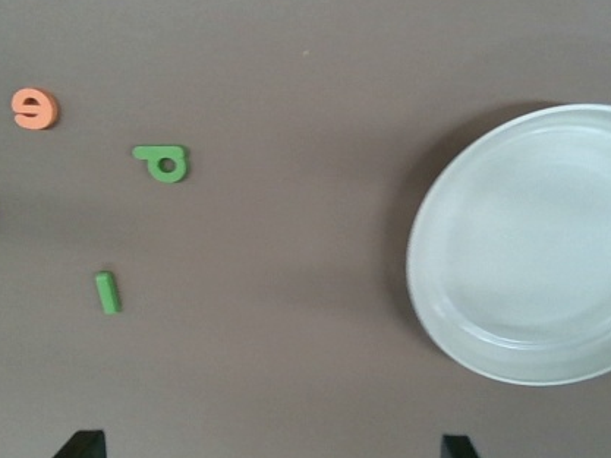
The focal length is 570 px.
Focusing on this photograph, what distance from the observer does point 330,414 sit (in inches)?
17.44

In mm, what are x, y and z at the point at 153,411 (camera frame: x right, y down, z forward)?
(-121, 145, 447)

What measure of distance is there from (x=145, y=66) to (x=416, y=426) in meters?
0.33

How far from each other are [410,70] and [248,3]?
0.11 metres

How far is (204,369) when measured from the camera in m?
0.43

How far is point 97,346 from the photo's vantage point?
1.402 feet

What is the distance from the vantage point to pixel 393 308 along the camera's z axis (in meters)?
0.41

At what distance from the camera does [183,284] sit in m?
0.41

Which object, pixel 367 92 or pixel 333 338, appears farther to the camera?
pixel 333 338

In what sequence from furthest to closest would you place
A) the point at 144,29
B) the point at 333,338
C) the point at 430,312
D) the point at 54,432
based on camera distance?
1. the point at 54,432
2. the point at 333,338
3. the point at 430,312
4. the point at 144,29

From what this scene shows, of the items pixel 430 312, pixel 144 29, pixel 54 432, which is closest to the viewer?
pixel 144 29

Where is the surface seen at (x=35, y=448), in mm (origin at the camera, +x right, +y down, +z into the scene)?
(-222, 181, 463)

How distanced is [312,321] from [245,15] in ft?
0.70

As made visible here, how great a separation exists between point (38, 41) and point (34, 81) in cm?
2.5

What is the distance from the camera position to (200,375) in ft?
1.42

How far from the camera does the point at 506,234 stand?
1.253ft

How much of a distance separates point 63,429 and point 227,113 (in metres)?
0.29

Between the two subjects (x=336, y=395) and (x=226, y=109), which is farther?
(x=336, y=395)

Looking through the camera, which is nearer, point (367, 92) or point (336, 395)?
point (367, 92)

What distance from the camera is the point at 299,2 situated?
34.0cm

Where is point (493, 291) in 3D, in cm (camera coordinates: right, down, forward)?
(13.3, 4.5, 39.7)

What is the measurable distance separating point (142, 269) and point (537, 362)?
292 mm

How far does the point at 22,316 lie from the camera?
0.42m
